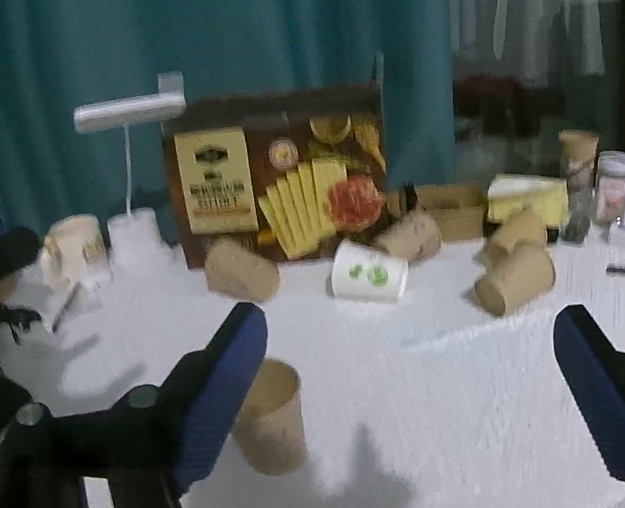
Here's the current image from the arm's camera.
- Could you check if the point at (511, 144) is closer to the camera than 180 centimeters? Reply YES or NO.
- YES
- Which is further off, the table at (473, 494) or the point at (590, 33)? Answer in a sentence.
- As for the table at (473, 494) and the point at (590, 33), the farther away is the point at (590, 33).
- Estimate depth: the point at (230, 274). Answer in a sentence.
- The point at (230, 274) lies at roughly 57.1 centimeters from the camera.
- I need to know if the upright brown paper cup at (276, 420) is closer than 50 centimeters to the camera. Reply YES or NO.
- YES
